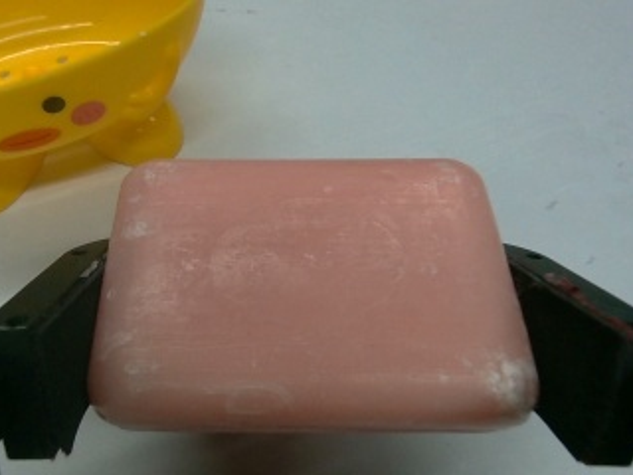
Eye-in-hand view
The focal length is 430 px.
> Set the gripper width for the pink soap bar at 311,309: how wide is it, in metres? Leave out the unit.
0.048
